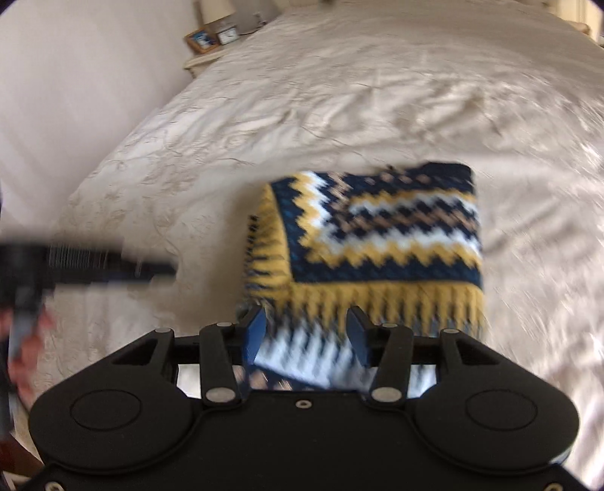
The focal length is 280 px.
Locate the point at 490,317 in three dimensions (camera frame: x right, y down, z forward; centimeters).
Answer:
(15.4, 5.6, 19.6)

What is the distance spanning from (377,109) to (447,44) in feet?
1.511

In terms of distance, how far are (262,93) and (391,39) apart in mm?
438

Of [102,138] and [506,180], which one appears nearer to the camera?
[506,180]

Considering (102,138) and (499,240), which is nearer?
(499,240)

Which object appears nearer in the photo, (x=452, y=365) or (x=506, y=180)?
(x=452, y=365)

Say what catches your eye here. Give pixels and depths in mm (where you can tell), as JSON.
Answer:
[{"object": "white bedspread", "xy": [339, 94], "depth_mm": 464}, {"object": "small knitted garment", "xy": [377, 241]}]

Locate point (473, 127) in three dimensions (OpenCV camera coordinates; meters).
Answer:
(0.246, -0.180, 0.335)

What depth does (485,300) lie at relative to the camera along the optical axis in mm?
205

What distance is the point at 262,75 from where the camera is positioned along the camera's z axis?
0.627m

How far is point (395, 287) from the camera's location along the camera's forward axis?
200mm

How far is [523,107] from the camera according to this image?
0.340 meters

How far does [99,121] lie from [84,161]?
0.752 ft

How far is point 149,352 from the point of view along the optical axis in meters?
0.077

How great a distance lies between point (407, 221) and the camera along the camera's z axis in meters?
0.226

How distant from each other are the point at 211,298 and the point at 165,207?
19.5cm

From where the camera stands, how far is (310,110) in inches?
17.60

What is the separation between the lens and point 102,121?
1.109m
